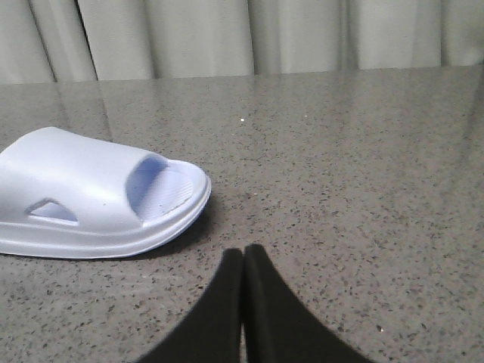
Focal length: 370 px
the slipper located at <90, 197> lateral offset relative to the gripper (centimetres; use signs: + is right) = -9
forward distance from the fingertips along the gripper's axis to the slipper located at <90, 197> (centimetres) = 10
